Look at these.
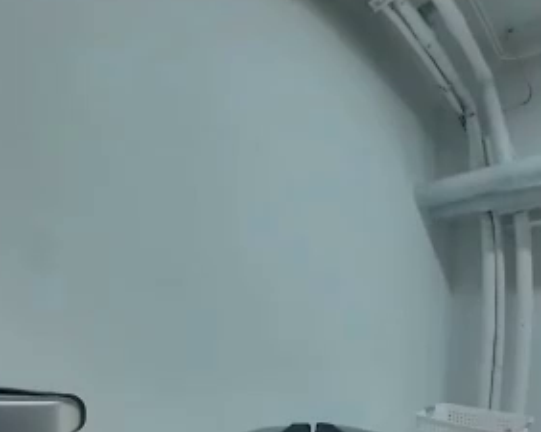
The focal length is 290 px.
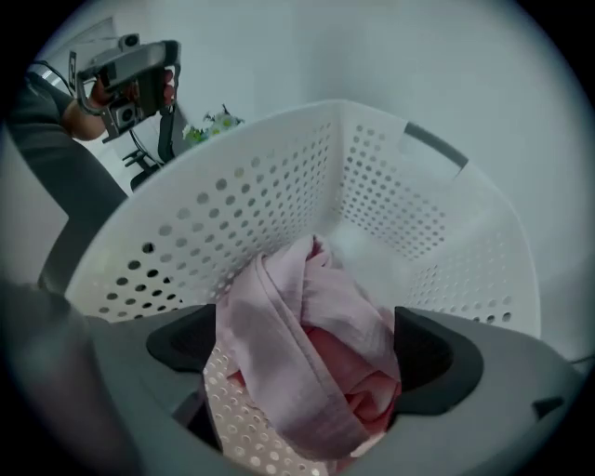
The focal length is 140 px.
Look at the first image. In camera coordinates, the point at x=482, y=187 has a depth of 1.27 metres.
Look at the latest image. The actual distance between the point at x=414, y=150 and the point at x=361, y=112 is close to 0.08 metres.
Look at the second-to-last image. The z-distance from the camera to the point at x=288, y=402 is 0.82 metres.
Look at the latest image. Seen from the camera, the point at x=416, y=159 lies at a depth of 0.14 metres.
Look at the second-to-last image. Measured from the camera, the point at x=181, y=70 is 0.91 metres away.
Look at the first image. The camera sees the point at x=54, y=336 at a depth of 0.56 metres.
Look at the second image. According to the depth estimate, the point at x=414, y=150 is 0.13 metres from the camera.
